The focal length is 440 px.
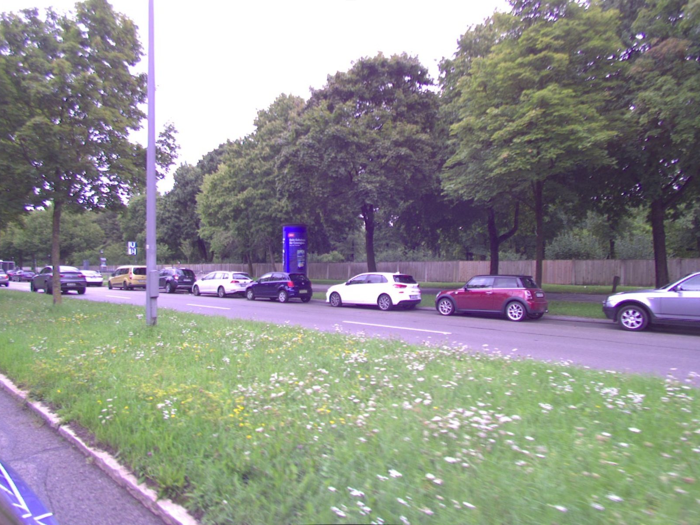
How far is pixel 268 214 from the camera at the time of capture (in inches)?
1142

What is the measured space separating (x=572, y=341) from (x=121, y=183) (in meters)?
11.6

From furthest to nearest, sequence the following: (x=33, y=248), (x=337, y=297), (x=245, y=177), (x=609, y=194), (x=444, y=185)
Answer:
(x=33, y=248) → (x=245, y=177) → (x=609, y=194) → (x=337, y=297) → (x=444, y=185)

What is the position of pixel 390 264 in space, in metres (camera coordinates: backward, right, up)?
(-42.34, 3.89, -0.18)

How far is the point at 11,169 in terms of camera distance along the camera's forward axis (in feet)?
34.4

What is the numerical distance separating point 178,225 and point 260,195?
4595cm

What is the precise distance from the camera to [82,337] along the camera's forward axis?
294 inches

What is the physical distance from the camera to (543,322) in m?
13.7

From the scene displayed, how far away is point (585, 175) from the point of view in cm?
1798

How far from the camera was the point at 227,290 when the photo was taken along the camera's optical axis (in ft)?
78.1

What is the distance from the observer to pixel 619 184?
797 inches

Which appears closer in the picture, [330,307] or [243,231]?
[330,307]

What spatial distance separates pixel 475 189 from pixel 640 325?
6.71m

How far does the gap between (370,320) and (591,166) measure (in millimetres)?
11103

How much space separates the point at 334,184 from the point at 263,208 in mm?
10026

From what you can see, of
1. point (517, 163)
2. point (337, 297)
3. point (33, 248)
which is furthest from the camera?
point (33, 248)

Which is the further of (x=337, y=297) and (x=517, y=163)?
(x=337, y=297)

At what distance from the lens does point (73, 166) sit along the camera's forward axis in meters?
10.6

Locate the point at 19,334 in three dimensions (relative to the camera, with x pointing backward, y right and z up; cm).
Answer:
(-787, -592, -126)

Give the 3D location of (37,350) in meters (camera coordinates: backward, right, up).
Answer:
(-6.19, -4.39, -1.21)

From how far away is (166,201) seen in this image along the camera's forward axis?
70.6 metres

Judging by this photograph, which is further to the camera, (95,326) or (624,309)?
(624,309)

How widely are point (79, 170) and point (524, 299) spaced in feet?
41.2
